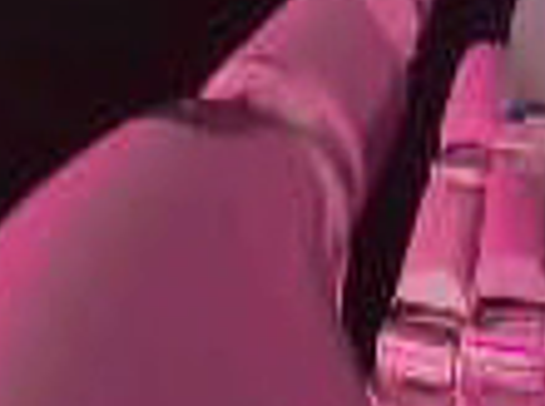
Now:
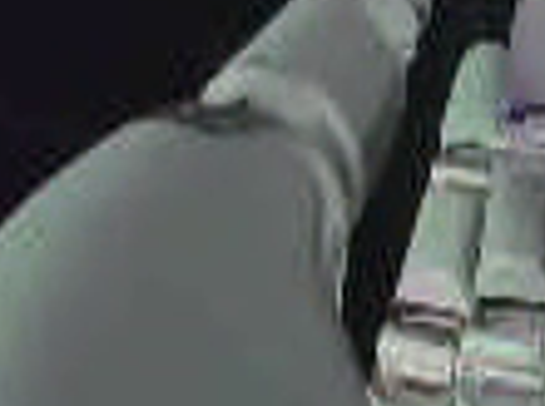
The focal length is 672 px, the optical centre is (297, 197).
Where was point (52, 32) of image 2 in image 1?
[65, 24]
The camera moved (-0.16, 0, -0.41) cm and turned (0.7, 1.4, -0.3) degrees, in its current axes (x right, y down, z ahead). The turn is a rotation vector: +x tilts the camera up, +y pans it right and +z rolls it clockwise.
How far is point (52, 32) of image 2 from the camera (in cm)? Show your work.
In image 1: (65, 24)
Lens distortion: too large to triangulate
Depth by eye ≈ 86.9 cm
